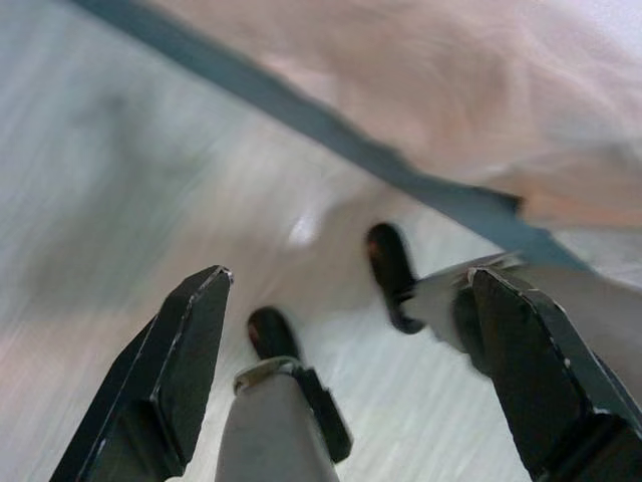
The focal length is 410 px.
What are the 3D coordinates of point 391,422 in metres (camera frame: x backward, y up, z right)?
(-0.710, -0.314, 0.117)

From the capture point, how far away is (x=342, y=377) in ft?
2.279

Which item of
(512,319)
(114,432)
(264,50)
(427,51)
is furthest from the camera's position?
(264,50)

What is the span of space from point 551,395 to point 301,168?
59.1 cm

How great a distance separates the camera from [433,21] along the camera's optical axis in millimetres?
274

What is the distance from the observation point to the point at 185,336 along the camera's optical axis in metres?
0.078

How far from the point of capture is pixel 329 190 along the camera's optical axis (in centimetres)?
64.9

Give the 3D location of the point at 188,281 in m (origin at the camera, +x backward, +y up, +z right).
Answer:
(-0.098, -0.009, -0.033)

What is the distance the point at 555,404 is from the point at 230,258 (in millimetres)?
596

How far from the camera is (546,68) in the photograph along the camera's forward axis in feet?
0.883

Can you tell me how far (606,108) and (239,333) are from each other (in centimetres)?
54.0

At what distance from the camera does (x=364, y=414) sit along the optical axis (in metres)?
0.708

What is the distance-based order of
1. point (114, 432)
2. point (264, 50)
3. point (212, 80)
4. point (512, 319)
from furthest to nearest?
point (212, 80), point (264, 50), point (512, 319), point (114, 432)

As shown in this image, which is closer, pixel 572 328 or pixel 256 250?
pixel 572 328

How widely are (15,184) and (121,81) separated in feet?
0.691

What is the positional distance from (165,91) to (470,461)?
2.649ft

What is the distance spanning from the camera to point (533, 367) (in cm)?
8.1

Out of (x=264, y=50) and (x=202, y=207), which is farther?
(x=202, y=207)

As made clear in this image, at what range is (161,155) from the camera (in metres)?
0.606

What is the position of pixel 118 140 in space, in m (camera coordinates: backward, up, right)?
(-0.595, 0.151, -0.304)

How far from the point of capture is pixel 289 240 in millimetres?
645

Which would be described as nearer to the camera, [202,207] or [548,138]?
[548,138]

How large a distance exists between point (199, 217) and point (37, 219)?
22.7cm
